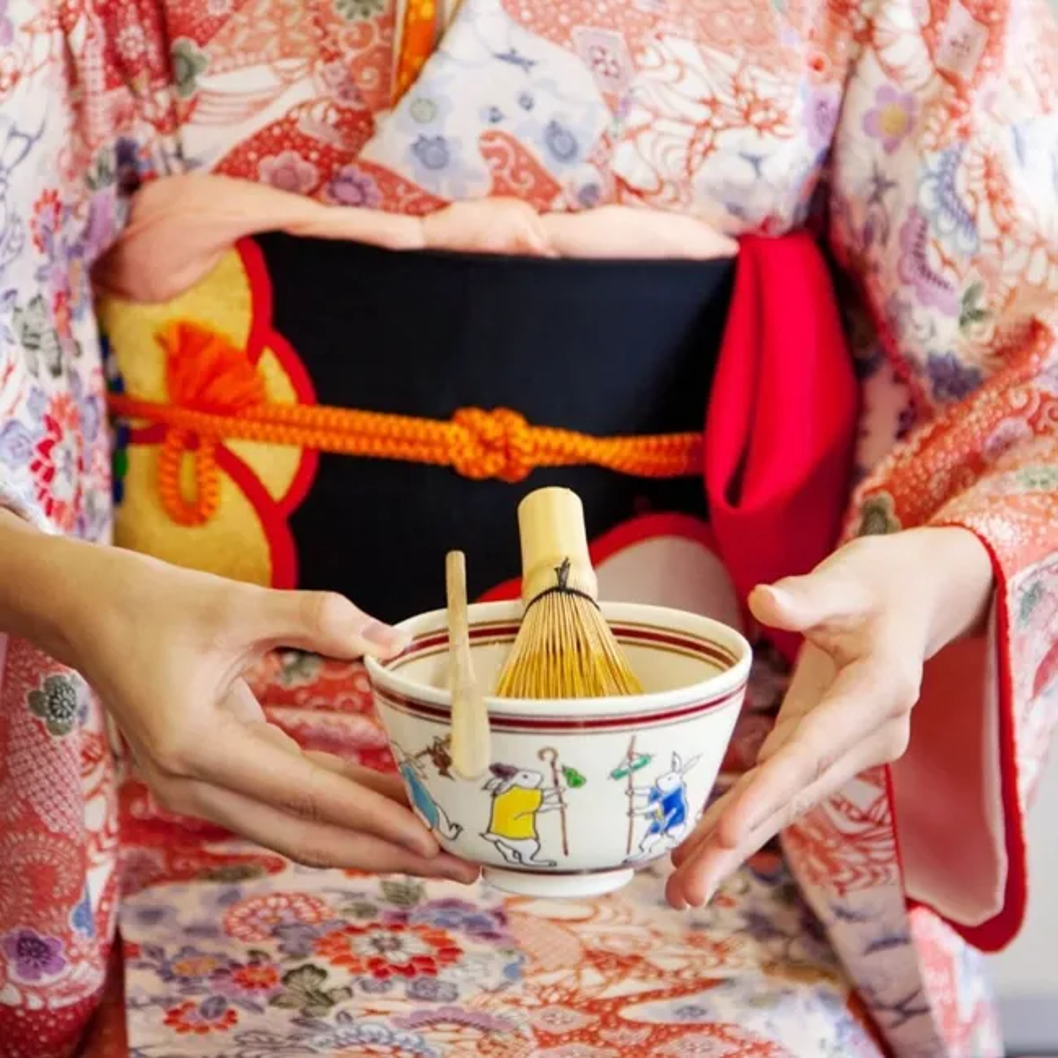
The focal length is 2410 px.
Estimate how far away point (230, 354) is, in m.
1.046
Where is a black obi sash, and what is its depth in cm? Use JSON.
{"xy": [482, 362], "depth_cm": 103.7}
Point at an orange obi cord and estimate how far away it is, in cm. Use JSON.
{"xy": [367, 435], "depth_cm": 104.0}
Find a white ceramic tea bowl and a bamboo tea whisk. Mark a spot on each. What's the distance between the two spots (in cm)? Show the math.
White ceramic tea bowl: at (567, 749), depth: about 77.2 cm
Bamboo tea whisk: at (562, 611), depth: about 81.8 cm
Offset across the image: about 4.3 cm
Depth offset = 81.8 - 77.2 = 4.6 cm
Total distance = sqrt(offset across the image^2 + depth offset^2) = sqrt(4.3^2 + 4.6^2) = 6.3 cm
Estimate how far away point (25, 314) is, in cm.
101.2
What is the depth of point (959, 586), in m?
0.932
